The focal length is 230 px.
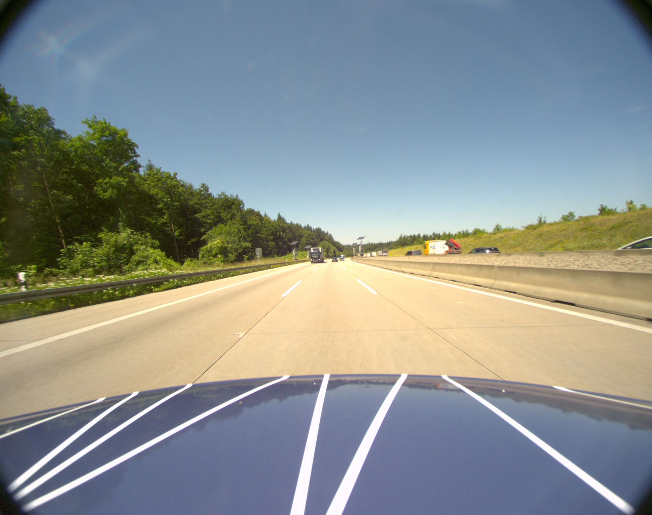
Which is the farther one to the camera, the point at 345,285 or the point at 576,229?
the point at 576,229

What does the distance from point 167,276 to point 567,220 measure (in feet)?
197

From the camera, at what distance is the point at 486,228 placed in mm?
62855

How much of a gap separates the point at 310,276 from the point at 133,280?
37.3 feet

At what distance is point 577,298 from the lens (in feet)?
20.7

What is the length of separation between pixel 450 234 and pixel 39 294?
3384 inches

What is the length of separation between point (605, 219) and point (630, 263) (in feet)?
119

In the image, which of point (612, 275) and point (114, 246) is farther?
point (114, 246)

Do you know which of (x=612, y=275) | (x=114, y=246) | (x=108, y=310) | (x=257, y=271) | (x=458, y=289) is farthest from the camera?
(x=257, y=271)

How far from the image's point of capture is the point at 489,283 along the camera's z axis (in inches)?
391

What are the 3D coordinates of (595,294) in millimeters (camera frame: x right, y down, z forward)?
(6905, 889, 5890)

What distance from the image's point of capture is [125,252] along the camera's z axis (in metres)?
17.4

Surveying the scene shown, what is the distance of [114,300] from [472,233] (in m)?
72.9

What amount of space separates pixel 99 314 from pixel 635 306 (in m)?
14.4

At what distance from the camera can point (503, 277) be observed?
9122 millimetres

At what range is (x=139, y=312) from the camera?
752 centimetres

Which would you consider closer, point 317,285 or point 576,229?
point 317,285

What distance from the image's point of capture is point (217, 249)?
35.1 metres

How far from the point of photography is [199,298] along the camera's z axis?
1013 cm

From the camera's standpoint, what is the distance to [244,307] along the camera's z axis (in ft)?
26.0

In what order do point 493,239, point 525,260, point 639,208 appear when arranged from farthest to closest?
point 493,239, point 639,208, point 525,260

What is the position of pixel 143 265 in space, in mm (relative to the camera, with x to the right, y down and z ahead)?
(-13381, 421, 16686)

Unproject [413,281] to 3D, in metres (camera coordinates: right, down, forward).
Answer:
(5.30, 1.33, 14.01)
